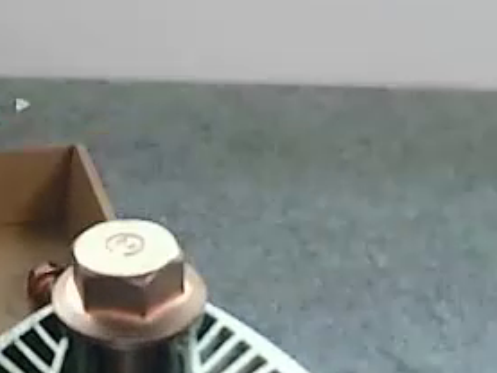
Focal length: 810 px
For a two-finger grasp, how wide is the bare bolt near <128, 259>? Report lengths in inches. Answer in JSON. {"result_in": 0.6}
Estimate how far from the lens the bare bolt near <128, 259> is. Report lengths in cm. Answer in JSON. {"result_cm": 11.4}
